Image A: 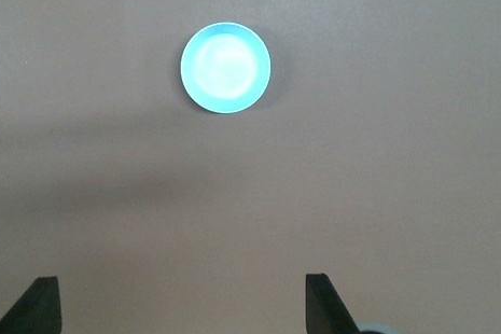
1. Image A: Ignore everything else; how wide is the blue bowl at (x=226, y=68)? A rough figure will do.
125 mm
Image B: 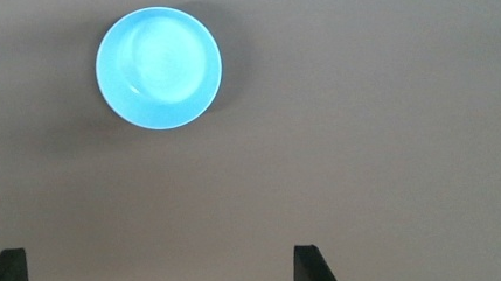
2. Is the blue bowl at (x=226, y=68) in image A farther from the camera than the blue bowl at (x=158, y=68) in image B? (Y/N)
Y
